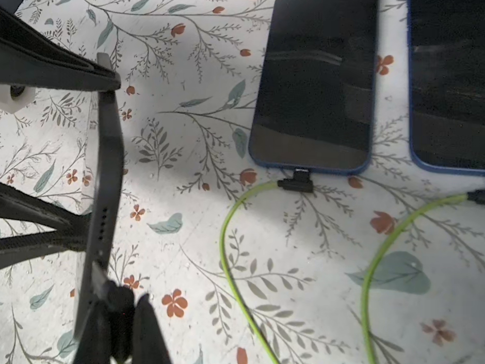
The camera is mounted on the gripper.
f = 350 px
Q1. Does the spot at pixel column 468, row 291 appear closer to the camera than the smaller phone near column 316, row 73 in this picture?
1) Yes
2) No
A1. 1)

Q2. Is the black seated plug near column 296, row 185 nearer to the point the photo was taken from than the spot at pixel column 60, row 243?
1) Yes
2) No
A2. 2)

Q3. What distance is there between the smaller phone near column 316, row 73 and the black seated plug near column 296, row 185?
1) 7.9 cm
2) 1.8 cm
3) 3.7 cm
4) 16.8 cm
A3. 1)

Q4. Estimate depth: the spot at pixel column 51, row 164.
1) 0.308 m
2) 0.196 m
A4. 1)

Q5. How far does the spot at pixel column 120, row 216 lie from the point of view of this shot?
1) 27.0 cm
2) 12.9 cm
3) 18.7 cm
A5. 1)

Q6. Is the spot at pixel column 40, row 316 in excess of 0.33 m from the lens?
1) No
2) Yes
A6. 1)

